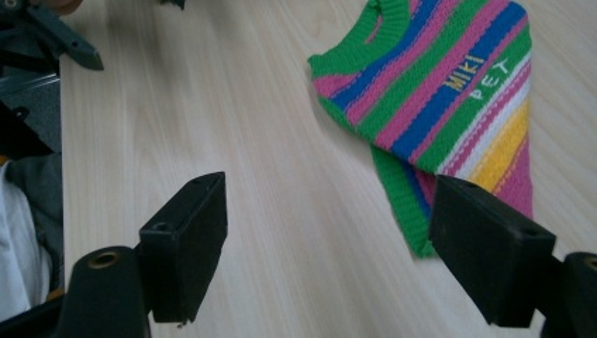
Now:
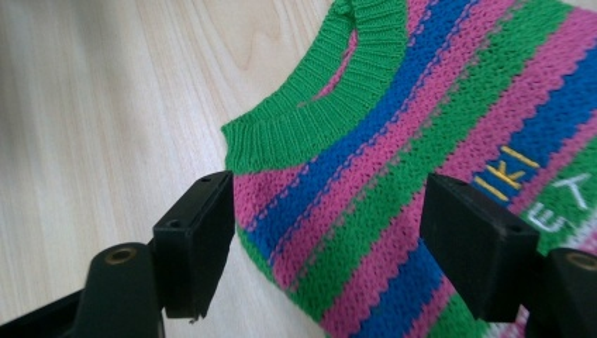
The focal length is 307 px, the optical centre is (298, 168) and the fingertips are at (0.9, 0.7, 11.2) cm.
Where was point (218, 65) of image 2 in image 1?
[299, 35]
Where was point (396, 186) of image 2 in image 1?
[411, 78]
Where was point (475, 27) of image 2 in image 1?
[445, 6]
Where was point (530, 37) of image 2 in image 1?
[472, 7]
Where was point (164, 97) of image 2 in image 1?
[266, 51]
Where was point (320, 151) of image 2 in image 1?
[367, 66]
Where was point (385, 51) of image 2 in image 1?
[398, 22]
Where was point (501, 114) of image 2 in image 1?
[463, 42]
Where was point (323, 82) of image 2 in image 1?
[364, 38]
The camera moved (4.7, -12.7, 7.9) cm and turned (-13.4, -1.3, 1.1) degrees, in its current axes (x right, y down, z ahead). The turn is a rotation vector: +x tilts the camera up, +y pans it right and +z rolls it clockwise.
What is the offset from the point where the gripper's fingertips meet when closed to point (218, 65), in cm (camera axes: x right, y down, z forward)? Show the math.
Match in image 1: (299, 35)
Lens distortion: small
With the camera's turn undone = (299, 35) rotated by (13.4, 1.3, -1.1) degrees = (303, -62)
Parallax in y = -62 - 65 = -127 px
Pixels from centre = -62 - 168 = -230 px
Depth = (focal length * move down - pixels from centre * move ahead) / parallax = (307 * (-12.7) - (-230) * 7.9) / (-127) = (-3898.9 - (-1817)) / (-127) = -2081.9 / (-127) = 16.4 cm
Right of the camera = (x - centre x) * depth / focal length = (218 - 298) * 16.4 / 307 = -4.3 cm
Down from the camera = (y - centre y) * depth / focal length = (65 - 168) * 16.4 / 307 = -5.5 cm
Offset = (right, down, depth) - fingertips = (-4.3, -5.5, 16.4) - (0.9, 0.7, 11.2) = (-5.2, -6.2, 5.2) cm
Between the fingers? no
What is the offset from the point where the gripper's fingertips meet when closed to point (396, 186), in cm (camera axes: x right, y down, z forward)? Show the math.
Match in image 1: (411, 78)
Lens distortion: small
With the camera's turn undone = (411, 78) rotated by (13.4, 1.3, -1.1) degrees = (429, -11)
Parallax in y = -11 - 186 = -197 px
Pixels from centre = -11 - 168 = -179 px
Depth = (focal length * move down - pixels from centre * move ahead) / parallax = (307 * (-12.7) - (-179) * 7.9) / (-197) = (-3898.9 - (-1414.1)) / (-197) = -2484.8 / (-197) = 12.6 cm
Right of the camera = (x - centre x) * depth / focal length = (396 - 298) * 12.6 / 307 = 4.0 cm
Down from the camera = (y - centre y) * depth / focal length = (186 - 168) * 12.6 / 307 = 0.7 cm
Offset = (right, down, depth) - fingertips = (4.0, 0.7, 12.6) - (0.9, 0.7, 11.2) = (3.1, 0.0, 1.4) cm
Between the fingers? maybe
